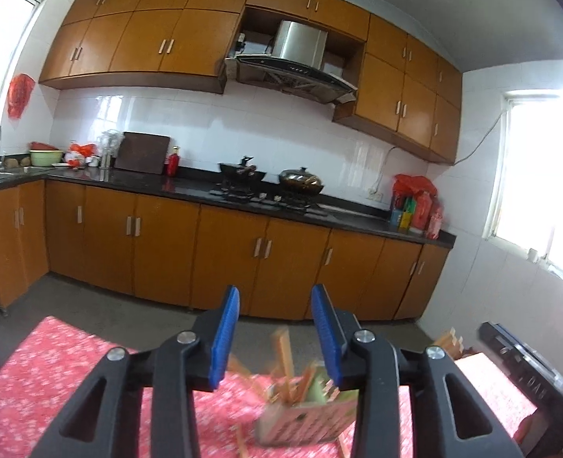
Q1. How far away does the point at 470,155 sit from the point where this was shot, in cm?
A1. 153.3 centimetres.

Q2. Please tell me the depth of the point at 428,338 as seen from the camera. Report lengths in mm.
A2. 1653 millimetres.

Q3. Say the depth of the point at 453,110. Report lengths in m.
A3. 1.572 metres.

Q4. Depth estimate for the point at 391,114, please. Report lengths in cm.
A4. 149.4 centimetres.

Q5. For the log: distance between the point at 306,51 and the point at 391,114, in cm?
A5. 75.3 centimetres.

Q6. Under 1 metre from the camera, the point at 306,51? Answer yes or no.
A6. No.

